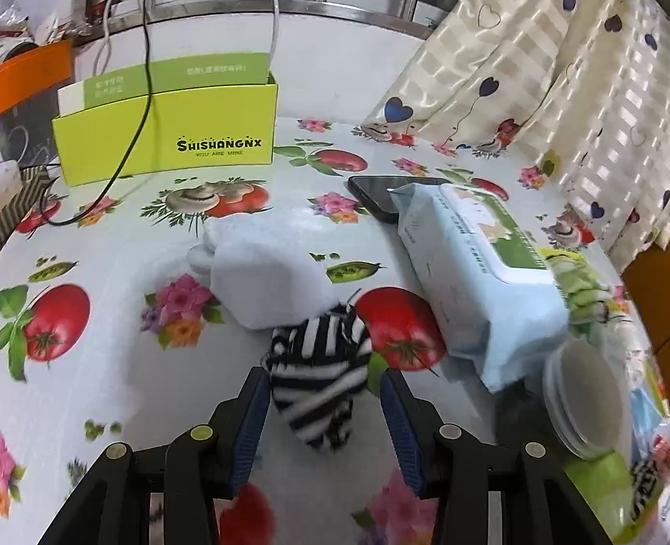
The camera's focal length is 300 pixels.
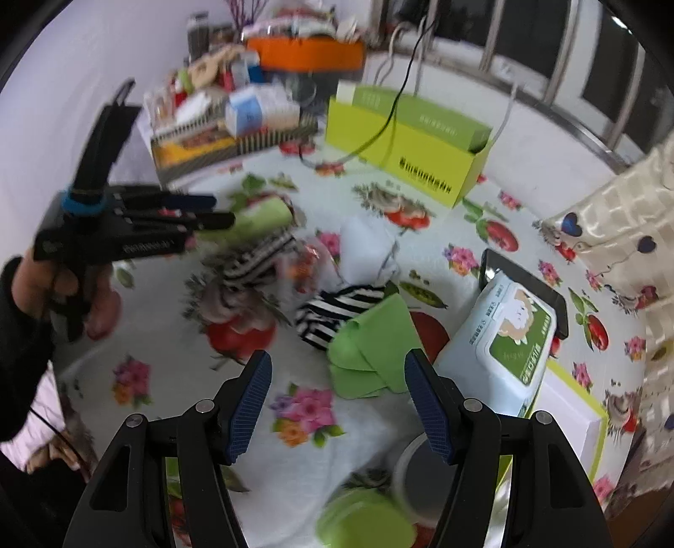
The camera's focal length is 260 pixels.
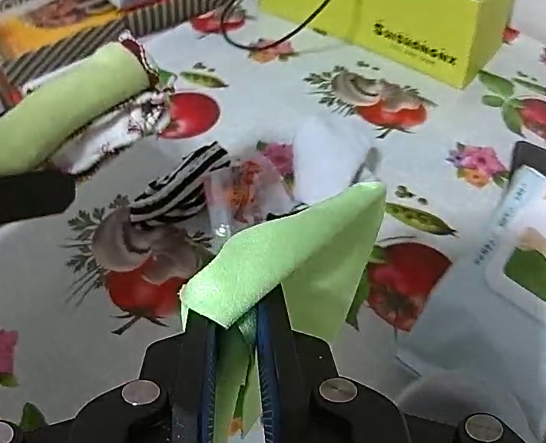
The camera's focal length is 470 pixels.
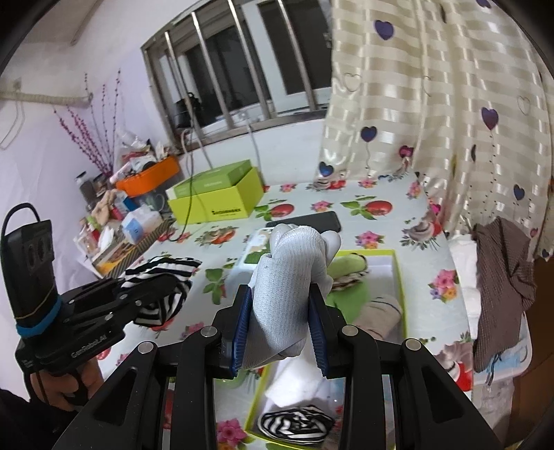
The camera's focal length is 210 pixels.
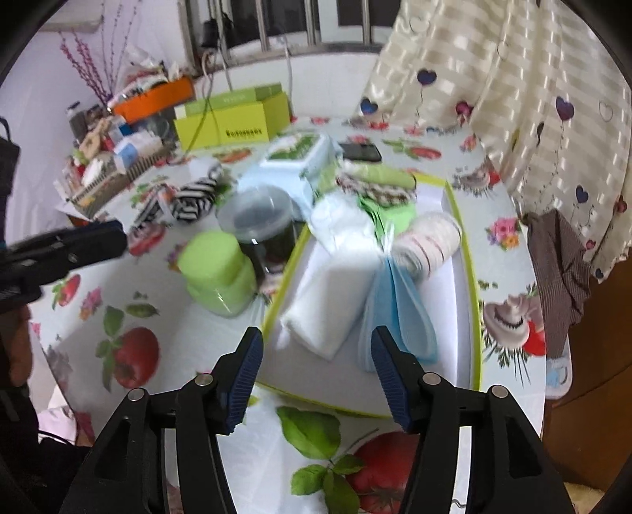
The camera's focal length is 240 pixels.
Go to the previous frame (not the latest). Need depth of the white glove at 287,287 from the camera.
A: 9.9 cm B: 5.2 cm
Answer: A
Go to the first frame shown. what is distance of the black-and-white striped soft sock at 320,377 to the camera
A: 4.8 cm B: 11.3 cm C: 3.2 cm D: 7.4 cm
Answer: B
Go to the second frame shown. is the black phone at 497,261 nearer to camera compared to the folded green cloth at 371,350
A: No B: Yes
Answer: A
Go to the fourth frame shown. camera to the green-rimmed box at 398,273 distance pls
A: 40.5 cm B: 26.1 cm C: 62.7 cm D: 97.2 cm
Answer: B
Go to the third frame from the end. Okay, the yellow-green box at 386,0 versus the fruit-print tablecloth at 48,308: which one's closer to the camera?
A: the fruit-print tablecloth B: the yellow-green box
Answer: A
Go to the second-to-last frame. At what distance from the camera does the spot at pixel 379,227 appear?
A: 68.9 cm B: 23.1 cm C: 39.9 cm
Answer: C
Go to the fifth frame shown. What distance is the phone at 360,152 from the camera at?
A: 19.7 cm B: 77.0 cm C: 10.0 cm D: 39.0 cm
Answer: D
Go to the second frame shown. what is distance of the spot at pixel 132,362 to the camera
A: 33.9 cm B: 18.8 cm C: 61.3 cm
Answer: B
